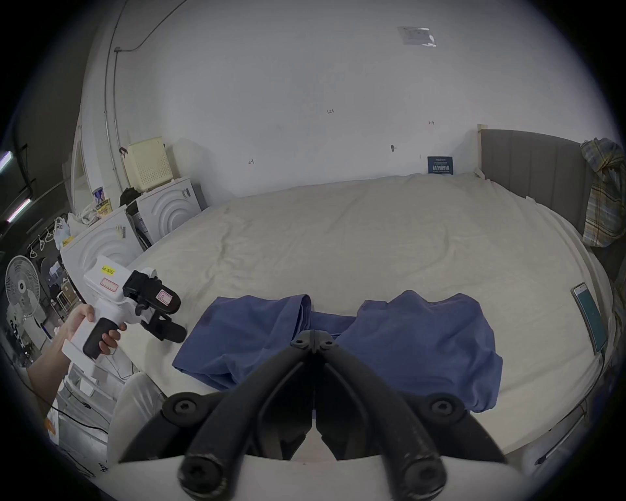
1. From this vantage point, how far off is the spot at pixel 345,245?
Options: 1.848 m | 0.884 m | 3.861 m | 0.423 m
0.423 m
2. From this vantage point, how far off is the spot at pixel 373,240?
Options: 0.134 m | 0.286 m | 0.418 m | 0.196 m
0.418 m
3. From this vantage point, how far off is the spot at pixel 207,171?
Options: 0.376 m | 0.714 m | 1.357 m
1.357 m
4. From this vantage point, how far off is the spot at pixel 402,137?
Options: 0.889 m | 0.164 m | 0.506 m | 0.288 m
0.889 m
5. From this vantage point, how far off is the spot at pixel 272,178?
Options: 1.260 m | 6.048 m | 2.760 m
1.260 m
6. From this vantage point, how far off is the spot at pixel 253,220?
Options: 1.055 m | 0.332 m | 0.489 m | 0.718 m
0.718 m
